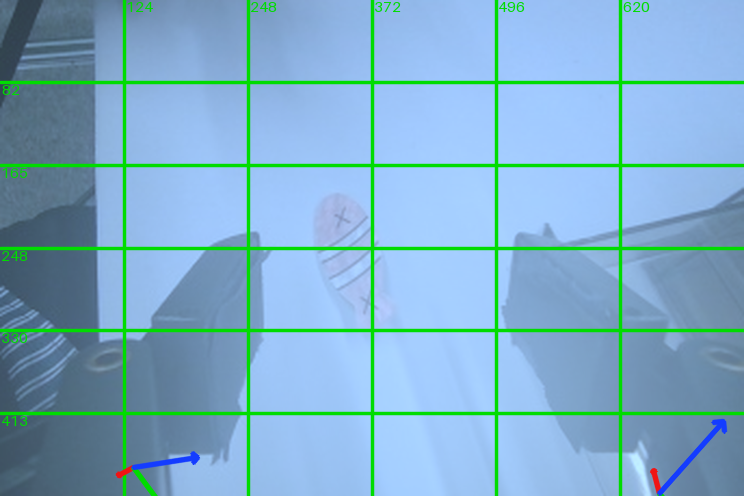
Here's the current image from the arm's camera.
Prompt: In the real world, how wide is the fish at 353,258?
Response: 22 mm.

